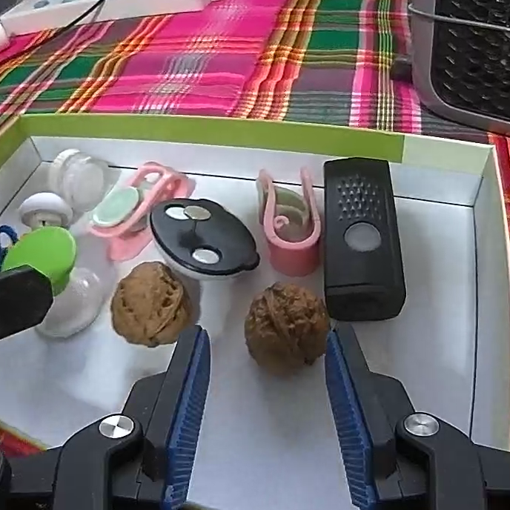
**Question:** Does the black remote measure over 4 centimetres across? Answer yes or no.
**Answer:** no

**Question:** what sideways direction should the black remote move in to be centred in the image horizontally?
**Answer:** left

